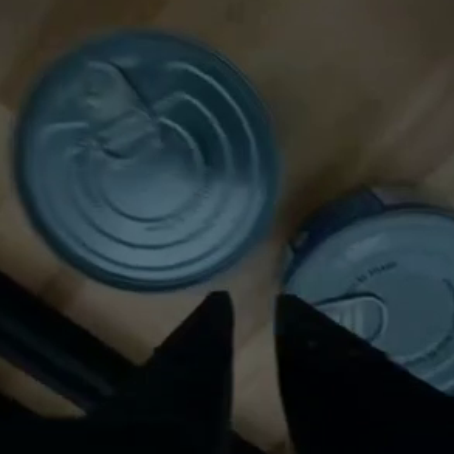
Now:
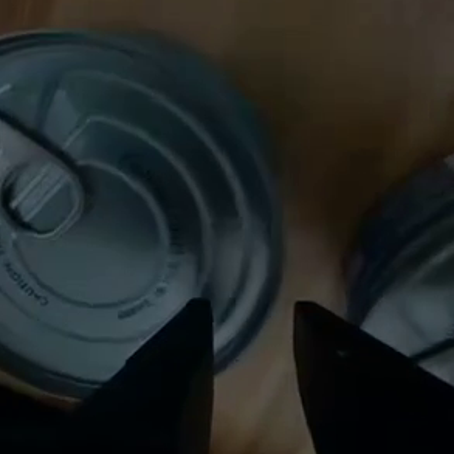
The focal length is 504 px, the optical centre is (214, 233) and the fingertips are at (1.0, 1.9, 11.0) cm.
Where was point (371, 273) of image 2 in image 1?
[309, 246]
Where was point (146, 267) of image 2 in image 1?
[178, 200]
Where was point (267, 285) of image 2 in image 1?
[254, 229]
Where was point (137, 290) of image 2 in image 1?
[164, 214]
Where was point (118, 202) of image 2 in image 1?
[175, 151]
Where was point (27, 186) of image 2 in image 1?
[119, 124]
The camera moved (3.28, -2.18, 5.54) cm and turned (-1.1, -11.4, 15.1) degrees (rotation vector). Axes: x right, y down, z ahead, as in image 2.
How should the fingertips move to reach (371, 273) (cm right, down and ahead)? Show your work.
Match in image 1: (309, 246)
Lens distortion: small
With the camera's turn undone = (309, 246) rotated by (1.1, 11.4, -15.1) degrees = (416, 196)
Parallax in y = 196 - 273 = -77 px
Pixels from centre = 196 - 233 = -37 px
Depth = (focal length * move down - pixels from centre * move ahead) / parallax = (504 * (-2.18) - (-37) * 5.54) / (-77) = (-1098.72 - (-204.98)) / (-77) = -893.74 / (-77) = 11.6 cm
Right of the camera = (x - centre x) * depth / focal length = (371 - 214) * 11.6 / 504 = 3.6 cm
Down from the camera = (y - centre y) * depth / focal length = (273 - 233) * 11.6 / 504 = 0.9 cm
From the fingertips = (right, down, depth) - fingertips = (3.6, 0.9, 11.6) - (1.0, 1.9, 11.0) = (2.6, -1.0, 0.6) cm
Between the fingers? maybe
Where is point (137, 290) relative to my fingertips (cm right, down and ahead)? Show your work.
Match in image 1: (164, 214)
Lens distortion: small
With the camera's turn undone = (164, 214) rotated by (1.1, 11.4, -15.1) degrees = (259, 205)
Parallax in x = 259 - 137 = 122 px
Pixels from centre = 259 - 214 = 45 px
Depth = (focal length * move right - pixels from centre * move ahead) / parallax = (504 * 3.28 - 45 * 5.54) / 122 = (1653.12 - 249.3) / 122 = 1403.82 / 122 = 11.5 cm
Right of the camera = (x - centre x) * depth / focal length = (137 - 214) * 11.5 / 504 = -1.8 cm
Down from the camera = (y - centre y) * depth / focal length = (290 - 233) * 11.5 / 504 = 1.3 cm
From the fingertips = (right, down, depth) - fingertips = (-1.8, 1.3, 11.5) - (1.0, 1.9, 11.0) = (-2.8, -0.6, 0.5) cm
Between the fingers? maybe
